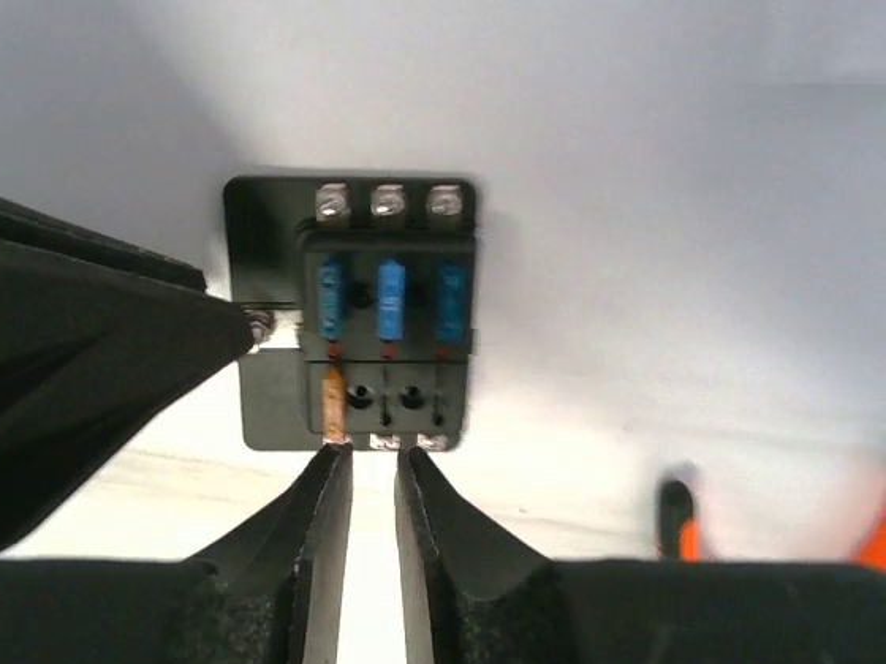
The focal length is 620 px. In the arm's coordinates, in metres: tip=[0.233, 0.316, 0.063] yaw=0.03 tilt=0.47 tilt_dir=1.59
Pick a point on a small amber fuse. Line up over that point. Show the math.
Small amber fuse: at (333, 383)
Going straight down, the gripper lands at: (364, 405)
Error right in the image ~ -0.009 m
Error up in the image ~ 0.009 m
Image right, in the arm's axes = (cos(yaw), sin(yaw)) = (cos(0.03), sin(0.03)) = (1.000, 0.030)
Image up, in the arm's axes = (-sin(yaw), cos(yaw)) = (-0.030, 1.000)
Move = error right * image right + error up * image up = -0.009 * (1.000, 0.030) + 0.009 * (-0.030, 1.000) = (-0.009, 0.009) m
New position = tip + move = (0.233, 0.316) + (-0.009, 0.009) = (0.224, 0.325) m
Length of the move = sqrt((-0.009)**2 + 0.009**2) = 0.013 m
Lined up already (within 0.02 m)? 0.013 < 0.02, so yes
